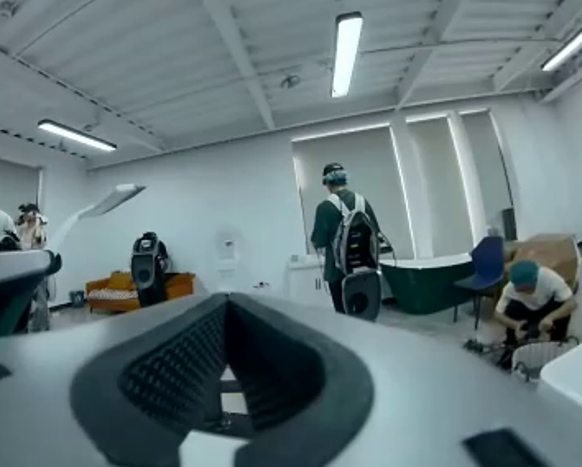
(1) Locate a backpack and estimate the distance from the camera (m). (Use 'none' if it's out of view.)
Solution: x=347, y=234, 1.83 metres
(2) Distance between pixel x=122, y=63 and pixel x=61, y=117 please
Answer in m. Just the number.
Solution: 1.51
